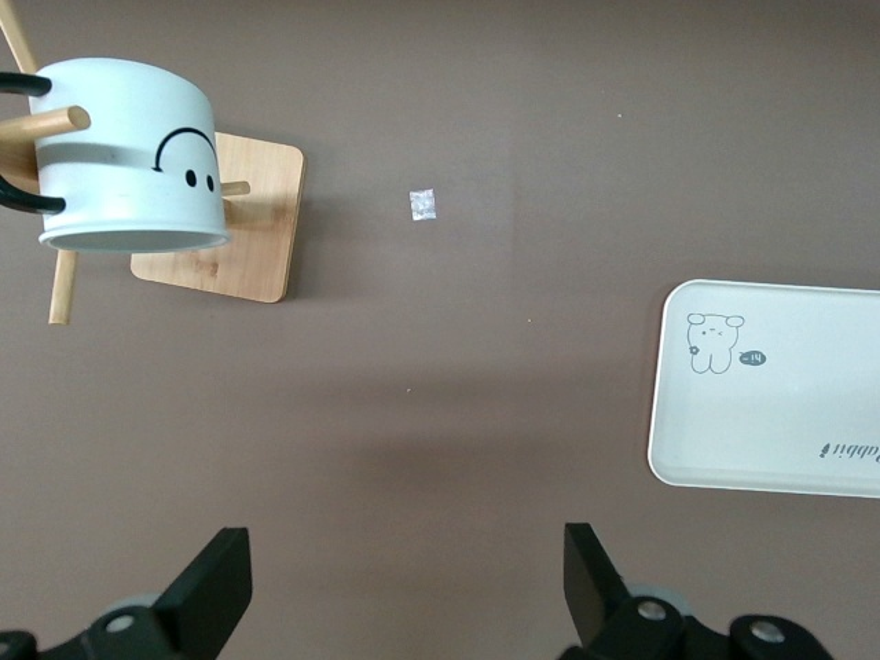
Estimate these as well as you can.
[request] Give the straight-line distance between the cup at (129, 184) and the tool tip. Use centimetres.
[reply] Approximately 22.8 centimetres
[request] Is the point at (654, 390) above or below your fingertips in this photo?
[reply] Above
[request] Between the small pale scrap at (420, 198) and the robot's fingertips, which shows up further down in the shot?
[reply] The robot's fingertips
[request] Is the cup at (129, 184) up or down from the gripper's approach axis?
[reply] Up
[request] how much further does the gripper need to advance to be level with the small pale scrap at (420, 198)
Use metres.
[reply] Approximately 0.401 metres
